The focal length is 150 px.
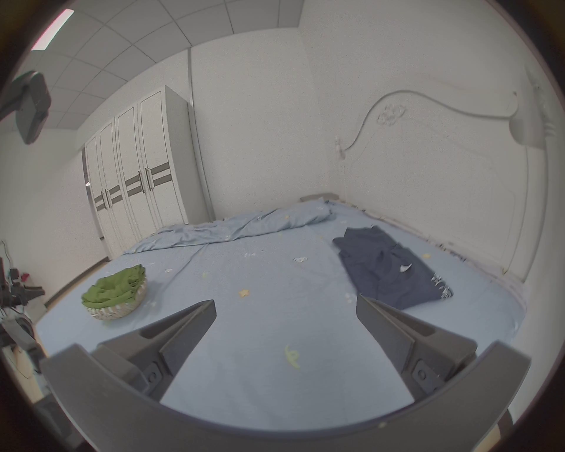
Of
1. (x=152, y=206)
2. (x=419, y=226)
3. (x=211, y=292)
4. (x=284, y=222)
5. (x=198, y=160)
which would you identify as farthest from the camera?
(x=198, y=160)

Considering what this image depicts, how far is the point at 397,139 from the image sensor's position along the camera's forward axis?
55.3cm

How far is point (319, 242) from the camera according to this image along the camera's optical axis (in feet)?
2.128

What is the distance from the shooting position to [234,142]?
5.387 feet

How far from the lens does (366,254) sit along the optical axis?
0.466 meters

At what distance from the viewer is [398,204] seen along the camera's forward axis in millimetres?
656

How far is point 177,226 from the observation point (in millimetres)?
1228

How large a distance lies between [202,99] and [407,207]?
233.2 centimetres

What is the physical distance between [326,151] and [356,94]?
0.887m

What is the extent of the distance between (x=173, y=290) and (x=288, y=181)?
1.640 m

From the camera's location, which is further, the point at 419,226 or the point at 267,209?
the point at 267,209

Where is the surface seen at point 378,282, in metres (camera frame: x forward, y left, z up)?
(0.338, -0.249, -0.143)

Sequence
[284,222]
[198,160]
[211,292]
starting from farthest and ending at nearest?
1. [198,160]
2. [284,222]
3. [211,292]

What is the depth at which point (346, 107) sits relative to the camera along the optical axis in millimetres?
908

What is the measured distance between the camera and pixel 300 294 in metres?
0.381

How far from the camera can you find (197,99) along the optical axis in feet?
4.638

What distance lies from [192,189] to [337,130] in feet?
5.294

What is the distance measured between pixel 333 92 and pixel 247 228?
1379 mm

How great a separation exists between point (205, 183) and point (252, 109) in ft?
3.533

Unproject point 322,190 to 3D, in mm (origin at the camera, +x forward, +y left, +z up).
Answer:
(1866, -524, 459)

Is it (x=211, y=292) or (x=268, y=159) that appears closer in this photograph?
(x=211, y=292)

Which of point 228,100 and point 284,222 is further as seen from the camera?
point 228,100

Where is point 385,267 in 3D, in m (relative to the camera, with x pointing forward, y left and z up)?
(0.374, -0.294, -0.116)
